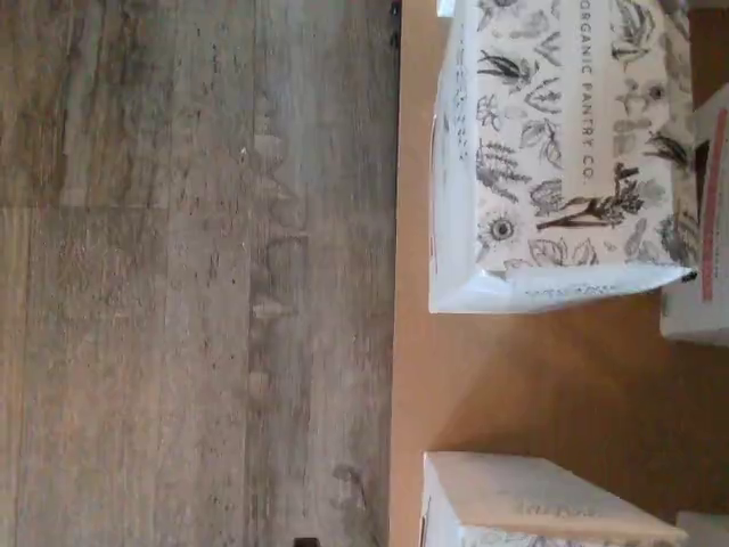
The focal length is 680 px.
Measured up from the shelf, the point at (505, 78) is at 18.3 centimeters.
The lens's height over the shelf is 38.0 centimeters.
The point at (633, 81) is 18.7 centimeters above the shelf.
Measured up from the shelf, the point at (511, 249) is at 18.5 centimeters.
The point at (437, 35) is 0.0 centimeters above the shelf.
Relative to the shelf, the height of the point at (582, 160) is 18.7 centimeters.
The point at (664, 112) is 18.7 centimeters above the shelf.
